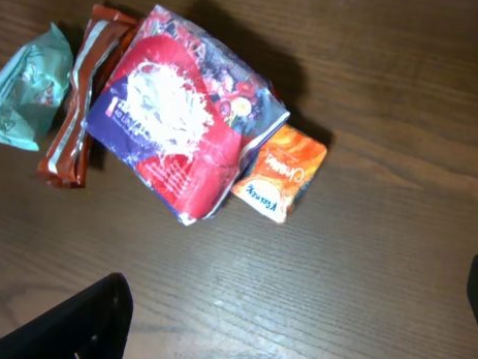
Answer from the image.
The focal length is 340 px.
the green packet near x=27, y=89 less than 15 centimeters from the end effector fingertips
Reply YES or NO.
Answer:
NO
